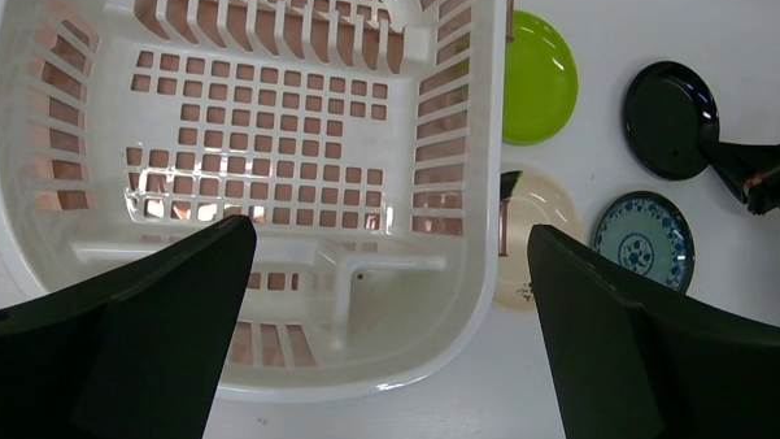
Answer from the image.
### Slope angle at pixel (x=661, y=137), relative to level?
around 1°

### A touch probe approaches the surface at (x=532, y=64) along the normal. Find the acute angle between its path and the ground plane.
around 87°

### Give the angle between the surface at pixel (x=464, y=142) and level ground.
around 85°

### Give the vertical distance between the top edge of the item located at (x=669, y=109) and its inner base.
around 1.2 centimeters

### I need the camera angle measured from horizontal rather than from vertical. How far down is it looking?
around 73°

